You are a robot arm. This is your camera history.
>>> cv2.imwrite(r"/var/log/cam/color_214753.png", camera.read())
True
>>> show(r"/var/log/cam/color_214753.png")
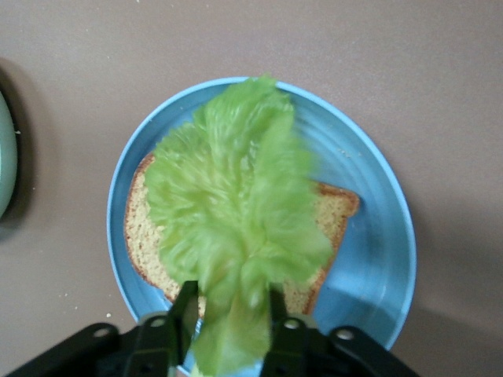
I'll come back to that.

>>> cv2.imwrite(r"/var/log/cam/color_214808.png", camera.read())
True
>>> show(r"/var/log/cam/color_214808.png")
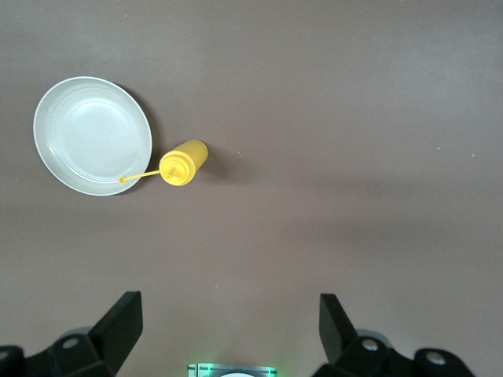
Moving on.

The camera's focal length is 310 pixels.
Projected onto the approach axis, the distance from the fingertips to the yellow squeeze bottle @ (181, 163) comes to 0.237 m.
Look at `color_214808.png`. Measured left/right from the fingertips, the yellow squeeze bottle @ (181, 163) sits 0.079 m left.
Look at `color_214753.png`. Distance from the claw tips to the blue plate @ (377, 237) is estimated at 0.085 m.
